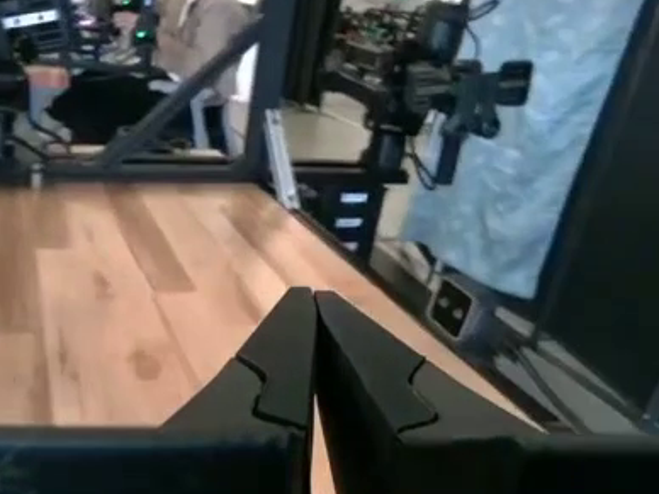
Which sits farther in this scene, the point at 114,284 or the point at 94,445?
the point at 114,284

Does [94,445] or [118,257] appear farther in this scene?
[118,257]

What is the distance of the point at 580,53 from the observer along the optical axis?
2.257 meters

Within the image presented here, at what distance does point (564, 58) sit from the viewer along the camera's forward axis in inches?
90.73

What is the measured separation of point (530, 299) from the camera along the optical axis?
8.849 ft

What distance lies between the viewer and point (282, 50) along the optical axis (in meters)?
0.757

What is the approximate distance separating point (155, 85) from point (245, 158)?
126.4cm

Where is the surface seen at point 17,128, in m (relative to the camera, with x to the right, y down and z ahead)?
(-0.383, -0.146, 0.628)

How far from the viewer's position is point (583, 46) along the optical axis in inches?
88.15

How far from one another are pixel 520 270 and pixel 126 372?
8.271ft

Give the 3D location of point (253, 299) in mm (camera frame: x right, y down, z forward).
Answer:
(-68, 46, 485)

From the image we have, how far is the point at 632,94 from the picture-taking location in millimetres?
2101

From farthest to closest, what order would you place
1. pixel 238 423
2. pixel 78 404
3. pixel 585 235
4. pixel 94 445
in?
pixel 585 235
pixel 78 404
pixel 238 423
pixel 94 445

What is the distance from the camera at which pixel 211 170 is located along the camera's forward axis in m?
0.766

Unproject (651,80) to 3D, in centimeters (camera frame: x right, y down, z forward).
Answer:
(111.1, -58.2, 203.3)

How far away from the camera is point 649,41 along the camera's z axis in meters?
2.025

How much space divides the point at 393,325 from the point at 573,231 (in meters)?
2.106

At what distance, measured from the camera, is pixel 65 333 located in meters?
0.382

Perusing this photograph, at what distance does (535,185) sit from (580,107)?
0.370 m

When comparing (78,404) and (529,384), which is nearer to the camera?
(78,404)

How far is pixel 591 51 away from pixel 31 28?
2.233 m

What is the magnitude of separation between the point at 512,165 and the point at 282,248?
7.140ft

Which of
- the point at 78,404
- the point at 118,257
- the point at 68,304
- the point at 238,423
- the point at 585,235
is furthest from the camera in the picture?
the point at 585,235
